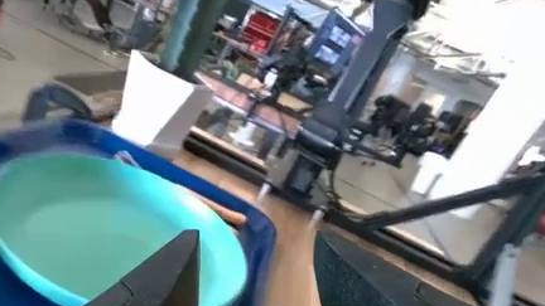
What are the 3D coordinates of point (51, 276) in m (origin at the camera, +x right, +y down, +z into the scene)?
(-0.179, 0.100, 0.305)

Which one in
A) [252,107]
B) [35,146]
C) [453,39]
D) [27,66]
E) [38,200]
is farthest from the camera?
[453,39]

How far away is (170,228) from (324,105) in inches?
15.61

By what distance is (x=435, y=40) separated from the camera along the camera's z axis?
5106mm

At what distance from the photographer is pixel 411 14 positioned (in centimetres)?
69.8

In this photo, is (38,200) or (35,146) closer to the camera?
(38,200)

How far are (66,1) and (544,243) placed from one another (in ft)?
21.332

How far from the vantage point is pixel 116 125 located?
2.228 ft

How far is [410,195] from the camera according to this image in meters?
5.025

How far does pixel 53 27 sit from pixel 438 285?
18.676 feet

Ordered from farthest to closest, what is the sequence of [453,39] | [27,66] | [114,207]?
[453,39] → [27,66] → [114,207]

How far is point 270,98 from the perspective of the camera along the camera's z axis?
2103mm

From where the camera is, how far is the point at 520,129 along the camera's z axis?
15.010 ft

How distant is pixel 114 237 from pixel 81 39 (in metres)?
5.525

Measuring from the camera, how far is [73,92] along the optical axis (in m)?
0.638

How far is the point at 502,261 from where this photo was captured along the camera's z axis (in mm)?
740

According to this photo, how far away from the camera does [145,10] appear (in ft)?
17.131

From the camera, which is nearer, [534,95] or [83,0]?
[534,95]

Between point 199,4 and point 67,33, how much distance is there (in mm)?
5337

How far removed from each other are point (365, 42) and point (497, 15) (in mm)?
4953

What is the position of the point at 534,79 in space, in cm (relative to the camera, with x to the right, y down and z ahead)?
(266.6, -74.2, 456.3)

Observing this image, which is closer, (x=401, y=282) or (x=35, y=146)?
(x=401, y=282)

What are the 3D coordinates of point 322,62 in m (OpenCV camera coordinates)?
(0.284, -0.534, 2.504)
